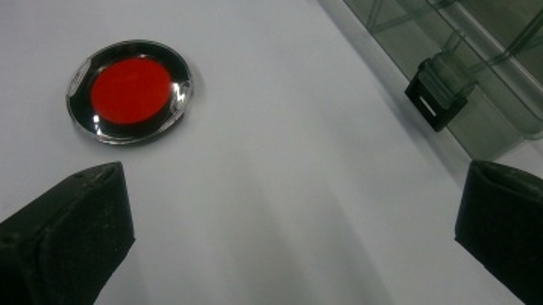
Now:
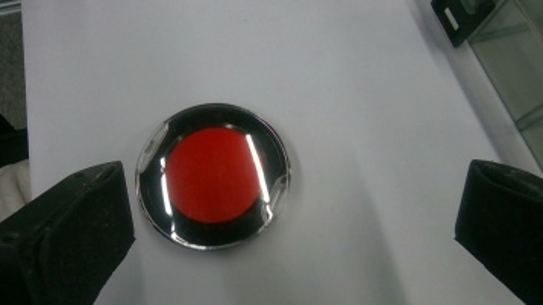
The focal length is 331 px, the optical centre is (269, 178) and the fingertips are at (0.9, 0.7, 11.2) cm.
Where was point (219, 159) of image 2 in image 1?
[136, 78]
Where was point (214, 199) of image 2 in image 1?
[134, 107]
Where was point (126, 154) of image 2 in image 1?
[59, 91]
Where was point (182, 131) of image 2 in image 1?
[103, 63]
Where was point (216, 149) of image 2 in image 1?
[132, 72]
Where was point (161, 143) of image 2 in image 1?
[86, 73]
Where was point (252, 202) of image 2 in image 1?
[164, 104]
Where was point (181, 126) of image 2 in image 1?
[102, 60]
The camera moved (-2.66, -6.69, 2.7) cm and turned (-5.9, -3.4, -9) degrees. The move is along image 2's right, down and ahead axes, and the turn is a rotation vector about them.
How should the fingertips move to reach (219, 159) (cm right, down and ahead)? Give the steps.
Match in image 1: (136, 78)
Lens distortion: small
Corrected for the turn = (136, 78) rotated by (5.9, 3.4, 9) degrees = (174, 23)
Disparity in y = 23 − 159 = -136 px
Pixels from centre = 23 − 178 = -155 px
Depth = (focal length × move down − pixels from centre × move ahead) / disparity = (331 × (-6.69) − (-155) × 2.7) / (-136) = (-2214.39 − (-418.5)) / (-136) = -1795.89 / (-136) = 13.2 cm
Right of the camera = (x − centre x) × depth / focal length = (219 − 269) × 13.2 / 331 = -2.0 cm
Down from the camera = (y − centre y) × depth / focal length = (159 − 178) × 13.2 / 331 = -0.8 cm
Offset = (right, down, depth) − fingertips = (-2.0, -0.8, 13.2) − (0.9, 0.7, 11.2) = (-2.9, -1.5, 2.0) cm
Would the fingertips close on that exact spot? no
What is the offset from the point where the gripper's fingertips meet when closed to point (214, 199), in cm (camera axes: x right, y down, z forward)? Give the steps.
Match in image 1: (134, 107)
Lens distortion: small
Corrected for the turn = (134, 107) rotated by (5.9, 3.4, 9) degrees = (168, 53)
Disparity in y = 53 − 199 = -146 px
Pixels from centre = 53 − 178 = -125 px
Depth = (focal length × move down − pixels from centre × move ahead) / disparity = (331 × (-6.69) − (-125) × 2.7) / (-146) = (-2214.39 − (-337.5)) / (-146) = -1876.89 / (-146) = 12.9 cm
Right of the camera = (x − centre x) × depth / focal length = (214 − 269) × 12.9 / 331 = -2.1 cm
Down from the camera = (y − centre y) × depth / focal length = (199 − 178) × 12.9 / 331 = 0.8 cm
Offset = (right, down, depth) − fingertips = (-2.1, 0.8, 12.9) − (0.9, 0.7, 11.2) = (-3.0, 0.1, 1.7) cm
Would the fingertips close on that exact spot? maybe
